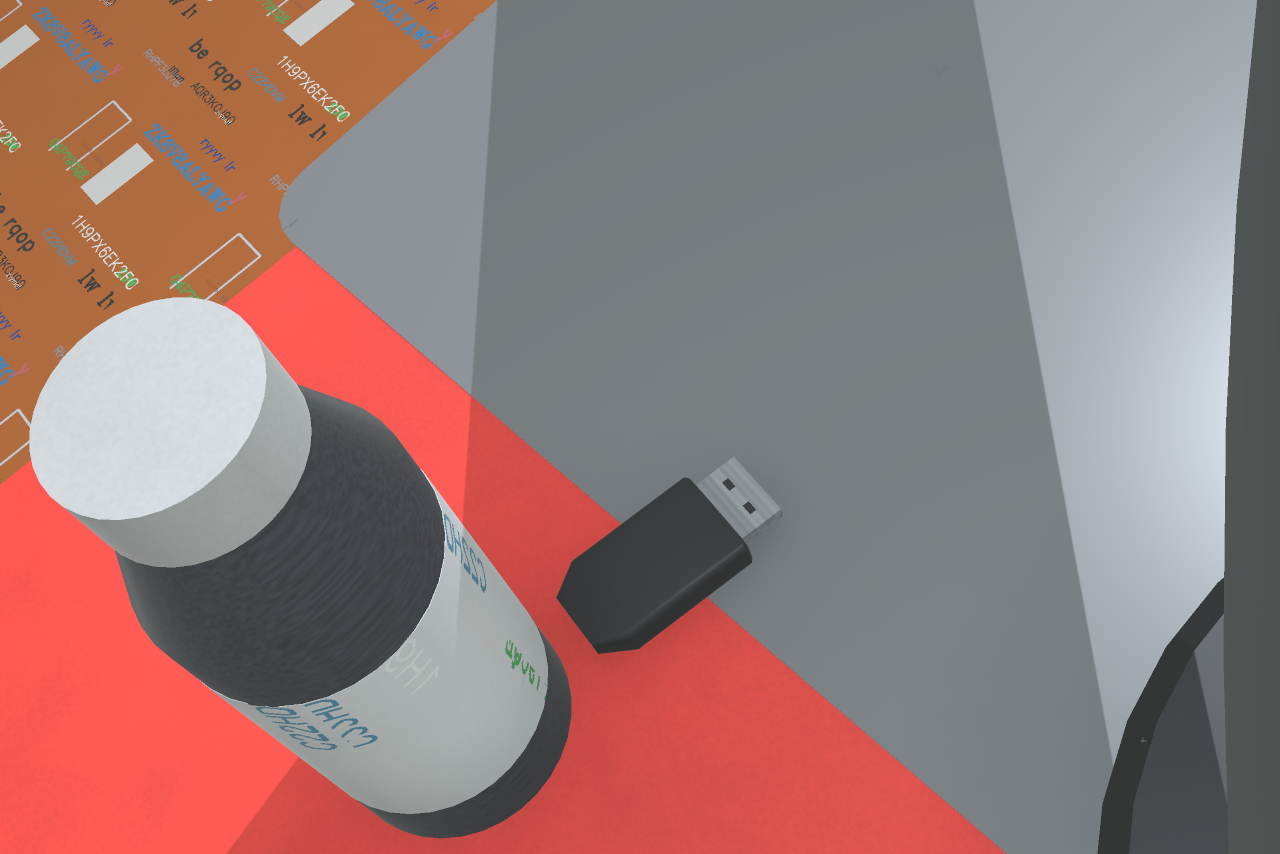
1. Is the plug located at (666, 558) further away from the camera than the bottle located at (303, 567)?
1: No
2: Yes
2
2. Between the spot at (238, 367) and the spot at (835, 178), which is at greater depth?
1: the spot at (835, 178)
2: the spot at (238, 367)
1
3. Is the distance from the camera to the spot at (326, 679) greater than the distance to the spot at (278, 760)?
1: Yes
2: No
2
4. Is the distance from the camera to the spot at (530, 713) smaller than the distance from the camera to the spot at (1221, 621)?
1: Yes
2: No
2
